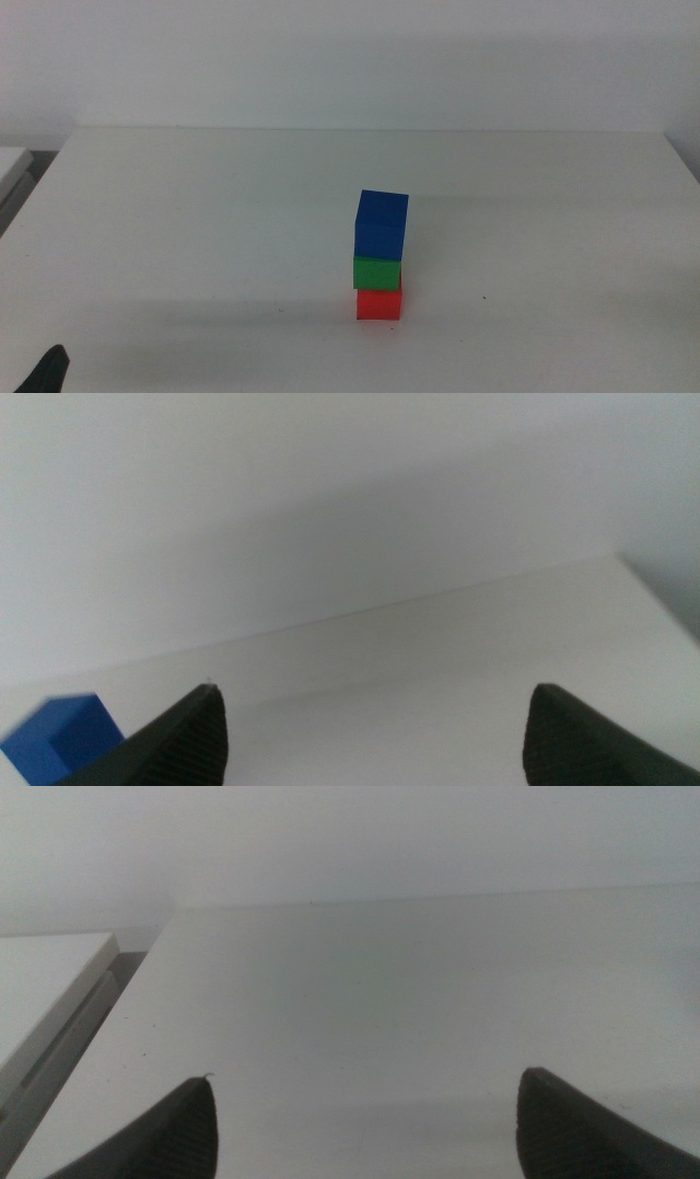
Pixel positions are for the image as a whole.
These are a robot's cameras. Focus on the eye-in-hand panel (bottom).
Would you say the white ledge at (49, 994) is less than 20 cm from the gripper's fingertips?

No.

